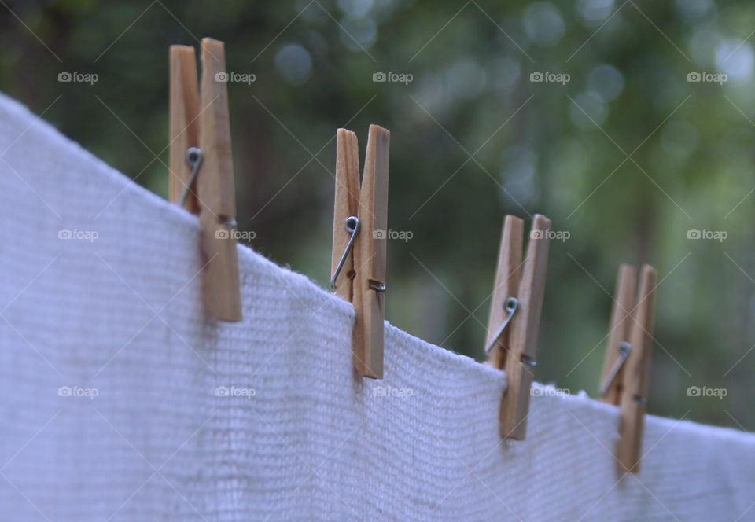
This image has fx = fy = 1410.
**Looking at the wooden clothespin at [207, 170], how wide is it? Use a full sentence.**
The span of the wooden clothespin at [207, 170] from edge to edge is 1.6 centimeters.

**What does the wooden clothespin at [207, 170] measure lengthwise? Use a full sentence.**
The actual length of the wooden clothespin at [207, 170] is close to 6.9 centimeters.

